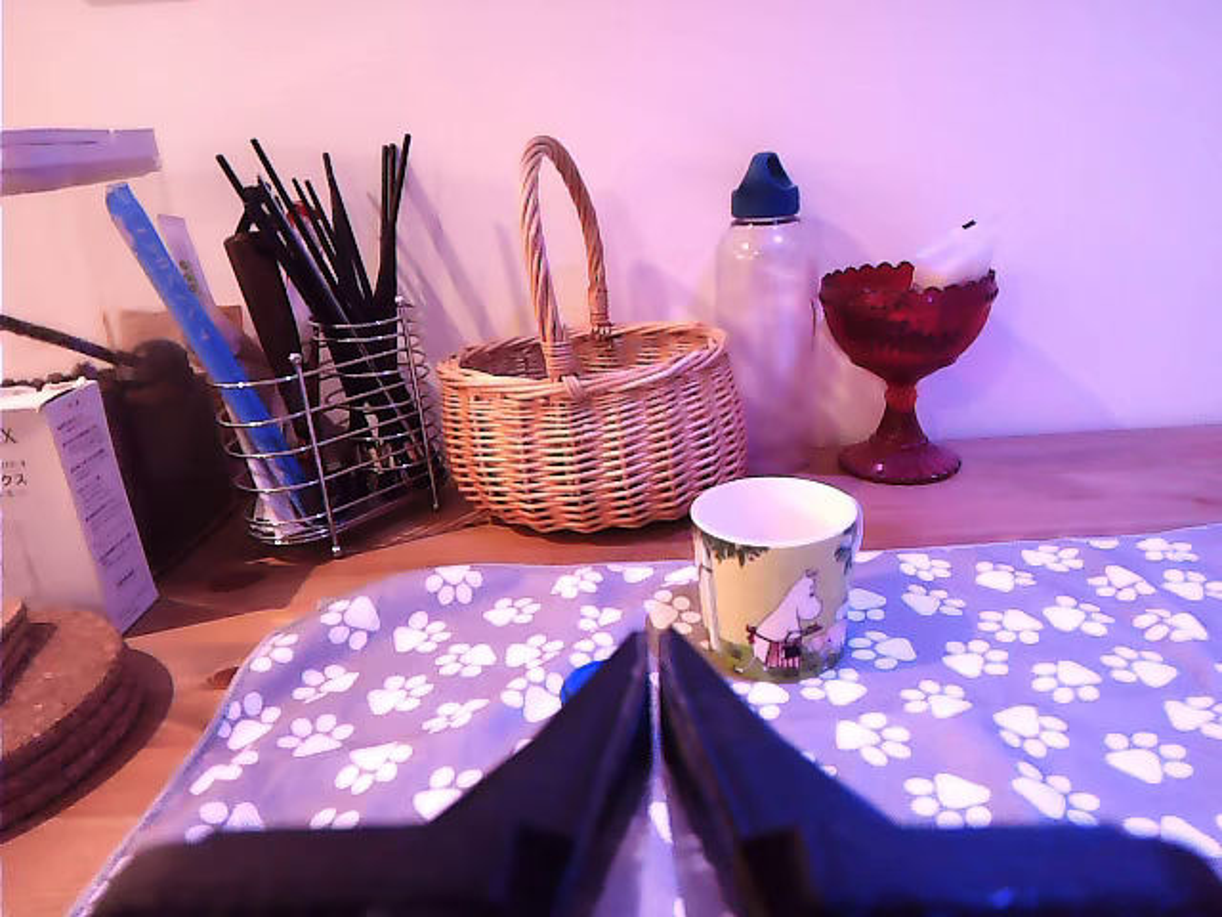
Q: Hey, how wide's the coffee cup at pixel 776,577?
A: Measured across, the coffee cup at pixel 776,577 comes to 70 mm.
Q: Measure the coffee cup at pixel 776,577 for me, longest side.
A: The length of the coffee cup at pixel 776,577 is about 103 mm.
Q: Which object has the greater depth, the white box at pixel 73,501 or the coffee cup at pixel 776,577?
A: Comparing the coffee cup at pixel 776,577 and the white box at pixel 73,501, the more distant object is the white box.
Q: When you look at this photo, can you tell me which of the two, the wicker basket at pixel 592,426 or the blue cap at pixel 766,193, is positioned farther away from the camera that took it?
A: Of the two, the wicker basket at pixel 592,426 and the blue cap at pixel 766,193, the farther is the blue cap.
